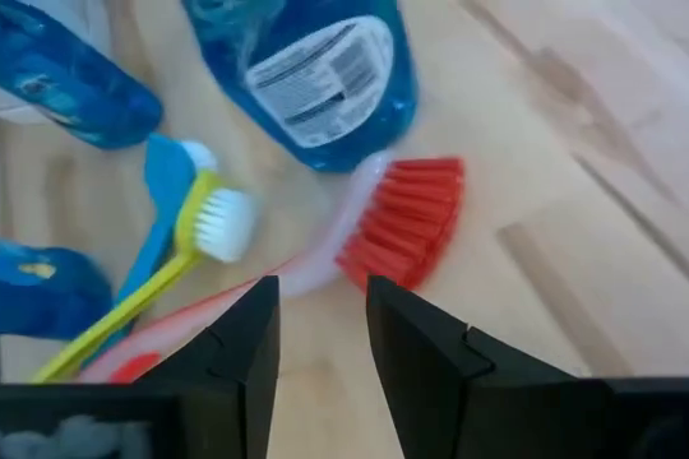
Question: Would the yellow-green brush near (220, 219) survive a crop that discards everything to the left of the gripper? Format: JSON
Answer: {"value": "no"}

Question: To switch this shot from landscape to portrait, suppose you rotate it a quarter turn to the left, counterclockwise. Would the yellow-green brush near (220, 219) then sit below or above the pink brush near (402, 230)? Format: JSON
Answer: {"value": "below"}

